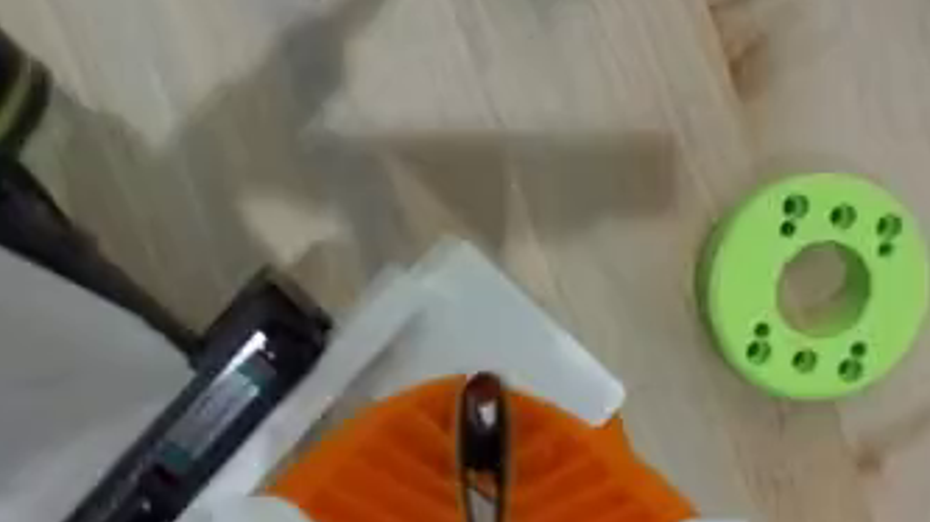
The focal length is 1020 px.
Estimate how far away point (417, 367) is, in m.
0.218
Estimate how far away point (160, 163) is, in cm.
38.4
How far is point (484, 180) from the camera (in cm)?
39.5
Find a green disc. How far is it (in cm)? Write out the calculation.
Location: (819, 358)
Opposite edges: (699, 286), (928, 286)
Span in pixels = 928 - 699 = 229 px
Physical span ≈ 9.0 cm
Distance = focal length * physical span / span in pixels = 1020 * 9.0 / 229 = 40.1 cm
